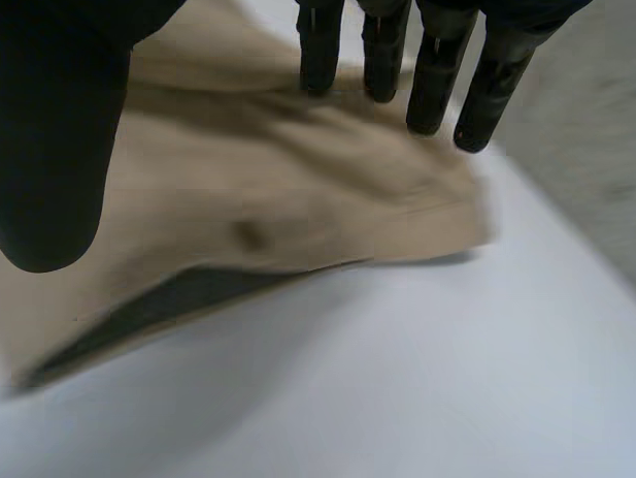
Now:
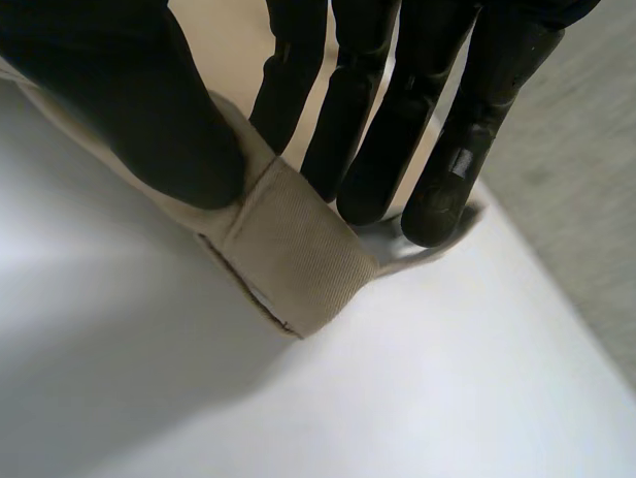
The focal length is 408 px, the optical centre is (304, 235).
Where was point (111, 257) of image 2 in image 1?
[145, 472]
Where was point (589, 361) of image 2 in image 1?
out of view
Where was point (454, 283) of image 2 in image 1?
[537, 358]
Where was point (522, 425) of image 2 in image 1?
out of view
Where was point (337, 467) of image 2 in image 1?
out of view
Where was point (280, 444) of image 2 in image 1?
out of view
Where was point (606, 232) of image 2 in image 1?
out of view
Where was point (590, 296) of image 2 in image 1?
out of view
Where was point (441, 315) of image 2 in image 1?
[530, 411]
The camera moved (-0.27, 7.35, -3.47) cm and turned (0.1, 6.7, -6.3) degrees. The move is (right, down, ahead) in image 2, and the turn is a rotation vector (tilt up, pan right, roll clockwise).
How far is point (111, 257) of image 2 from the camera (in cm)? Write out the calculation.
In image 1: (145, 472)
Lens distortion: small
With the camera's turn undone = (145, 472) rotated by (-0.1, -6.7, 6.3) degrees = (60, 464)
Disparity in y = 464 − 257 = 207 px
Pixels from centre = 464 − 235 = 229 px
Depth = (focal length × move down − pixels from centre × move ahead) / disparity = (408 × 7.35 − 229 × (-3.47)) / 207 = (2998.8 − (-794.63)) / 207 = 3793.43 / 207 = 18.3 cm
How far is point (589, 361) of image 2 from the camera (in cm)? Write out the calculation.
In image 1: out of view, so can't triangulate
Estimated depth ≈ 51.2 cm
